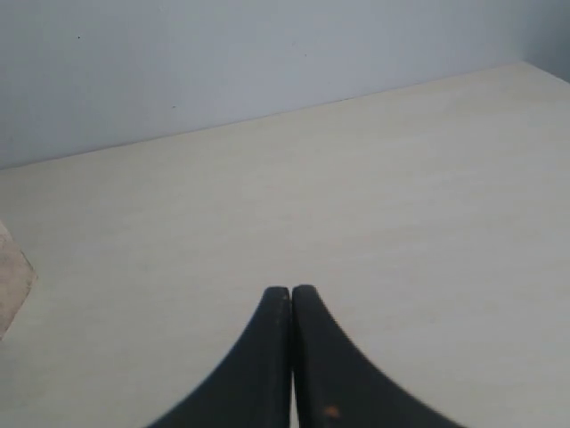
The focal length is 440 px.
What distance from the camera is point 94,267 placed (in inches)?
17.05

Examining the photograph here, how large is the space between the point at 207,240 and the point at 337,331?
359mm

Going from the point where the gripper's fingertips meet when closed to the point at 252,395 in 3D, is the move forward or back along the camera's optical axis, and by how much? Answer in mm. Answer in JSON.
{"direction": "back", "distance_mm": 51}

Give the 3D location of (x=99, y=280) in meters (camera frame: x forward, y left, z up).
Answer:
(0.416, 0.174, -0.079)

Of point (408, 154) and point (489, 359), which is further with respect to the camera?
point (408, 154)

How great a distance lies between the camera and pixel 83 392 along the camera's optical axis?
31.8 cm

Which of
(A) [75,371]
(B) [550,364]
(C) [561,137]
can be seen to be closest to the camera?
(B) [550,364]

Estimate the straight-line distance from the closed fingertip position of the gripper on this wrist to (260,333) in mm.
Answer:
31

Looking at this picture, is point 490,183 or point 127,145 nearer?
point 490,183

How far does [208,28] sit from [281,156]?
0.200 m

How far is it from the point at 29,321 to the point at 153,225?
0.144 meters

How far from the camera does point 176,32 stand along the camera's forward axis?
585mm

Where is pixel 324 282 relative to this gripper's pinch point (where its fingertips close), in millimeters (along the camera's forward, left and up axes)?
(247, -33, -38)

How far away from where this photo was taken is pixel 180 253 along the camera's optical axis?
0.429 metres

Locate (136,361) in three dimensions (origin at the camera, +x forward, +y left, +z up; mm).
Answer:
(333, 111, -124)

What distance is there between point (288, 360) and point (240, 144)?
523mm

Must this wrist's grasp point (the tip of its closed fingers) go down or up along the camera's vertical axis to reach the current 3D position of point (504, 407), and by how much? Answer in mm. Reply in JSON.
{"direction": "down", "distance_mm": 90}

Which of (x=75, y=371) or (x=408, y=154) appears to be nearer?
(x=75, y=371)

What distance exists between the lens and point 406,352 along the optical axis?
0.301 m

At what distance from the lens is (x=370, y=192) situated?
0.463 metres

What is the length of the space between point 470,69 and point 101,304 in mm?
593

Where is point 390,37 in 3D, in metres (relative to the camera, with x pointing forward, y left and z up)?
(0.621, -0.150, 0.223)

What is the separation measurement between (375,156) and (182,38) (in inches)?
11.91

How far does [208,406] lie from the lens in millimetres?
66

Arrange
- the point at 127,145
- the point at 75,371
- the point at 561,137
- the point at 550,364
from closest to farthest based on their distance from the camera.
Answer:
the point at 550,364, the point at 75,371, the point at 561,137, the point at 127,145

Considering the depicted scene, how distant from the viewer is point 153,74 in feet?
2.024

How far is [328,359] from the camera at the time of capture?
80 mm
